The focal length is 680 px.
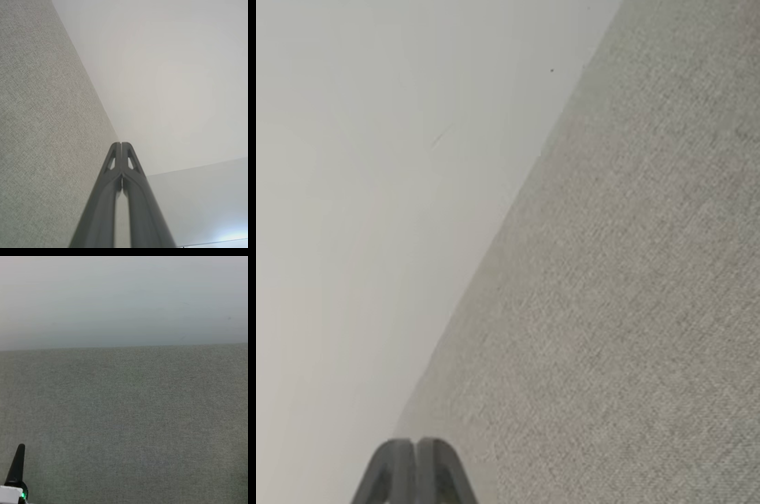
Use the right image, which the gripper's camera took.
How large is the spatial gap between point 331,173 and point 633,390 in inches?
16.57

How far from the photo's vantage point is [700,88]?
27.6 centimetres

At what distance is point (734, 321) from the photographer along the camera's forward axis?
0.692 feet

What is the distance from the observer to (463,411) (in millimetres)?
347

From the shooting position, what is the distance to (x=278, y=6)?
0.518 meters

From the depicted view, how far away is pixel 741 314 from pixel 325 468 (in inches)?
24.48

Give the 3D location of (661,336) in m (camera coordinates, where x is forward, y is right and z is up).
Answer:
(0.236, 0.051, -0.029)

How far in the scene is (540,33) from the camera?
0.591 meters

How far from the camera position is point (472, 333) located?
385mm

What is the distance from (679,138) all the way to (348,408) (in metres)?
0.539

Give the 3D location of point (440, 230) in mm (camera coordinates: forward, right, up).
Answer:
(647, -64, 19)

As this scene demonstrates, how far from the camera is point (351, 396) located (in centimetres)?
70.3

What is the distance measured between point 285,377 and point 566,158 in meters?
0.437

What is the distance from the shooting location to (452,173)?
2.049 ft

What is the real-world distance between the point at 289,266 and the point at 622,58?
1.260ft

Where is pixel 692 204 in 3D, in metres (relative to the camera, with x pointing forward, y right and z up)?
(0.250, 0.063, 0.015)

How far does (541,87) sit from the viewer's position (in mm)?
611

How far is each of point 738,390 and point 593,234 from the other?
0.113 meters
